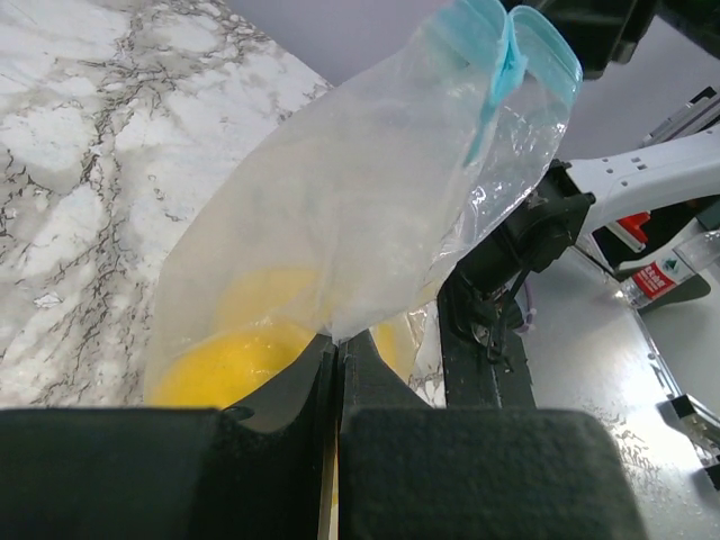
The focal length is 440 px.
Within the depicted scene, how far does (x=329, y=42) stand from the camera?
2.004 ft

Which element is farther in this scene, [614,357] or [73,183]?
[614,357]

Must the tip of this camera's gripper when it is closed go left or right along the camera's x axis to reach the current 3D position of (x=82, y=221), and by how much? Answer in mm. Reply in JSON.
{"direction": "left", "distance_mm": 155}

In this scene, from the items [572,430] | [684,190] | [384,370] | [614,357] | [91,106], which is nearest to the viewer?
[572,430]

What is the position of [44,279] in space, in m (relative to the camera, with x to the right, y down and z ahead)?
(-0.161, 0.002, 0.220)

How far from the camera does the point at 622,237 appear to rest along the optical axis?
1362 millimetres

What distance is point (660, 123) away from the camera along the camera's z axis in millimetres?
692

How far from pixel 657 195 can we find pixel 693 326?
90.41 inches

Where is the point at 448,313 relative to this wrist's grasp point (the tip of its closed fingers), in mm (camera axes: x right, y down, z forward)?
(91, 19, 291)

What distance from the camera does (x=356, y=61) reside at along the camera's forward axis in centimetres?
62.5

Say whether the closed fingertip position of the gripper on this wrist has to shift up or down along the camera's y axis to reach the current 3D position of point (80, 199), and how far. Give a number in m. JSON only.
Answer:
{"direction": "up", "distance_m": 0.064}

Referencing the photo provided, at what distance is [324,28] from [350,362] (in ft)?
2.017

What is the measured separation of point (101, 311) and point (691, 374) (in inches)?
100.71

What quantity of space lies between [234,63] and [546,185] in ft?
1.153

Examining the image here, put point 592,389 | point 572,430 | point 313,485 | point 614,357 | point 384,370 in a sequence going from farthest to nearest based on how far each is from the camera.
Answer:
point 614,357
point 592,389
point 384,370
point 313,485
point 572,430

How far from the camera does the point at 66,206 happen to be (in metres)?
0.252

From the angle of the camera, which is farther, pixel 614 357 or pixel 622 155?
pixel 614 357

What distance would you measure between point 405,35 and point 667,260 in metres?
0.678

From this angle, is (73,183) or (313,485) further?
(73,183)

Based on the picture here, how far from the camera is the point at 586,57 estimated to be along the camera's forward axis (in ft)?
0.664

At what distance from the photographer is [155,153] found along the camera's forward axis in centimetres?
32.1

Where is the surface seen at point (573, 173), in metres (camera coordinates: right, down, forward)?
(0.201, -0.098, 0.422)

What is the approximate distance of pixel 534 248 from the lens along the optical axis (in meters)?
0.419

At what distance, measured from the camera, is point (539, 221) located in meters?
0.403

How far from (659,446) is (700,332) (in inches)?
81.33

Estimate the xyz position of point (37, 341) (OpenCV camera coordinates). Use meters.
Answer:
(-0.151, 0.030, 0.202)

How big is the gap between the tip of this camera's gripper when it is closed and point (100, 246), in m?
0.179
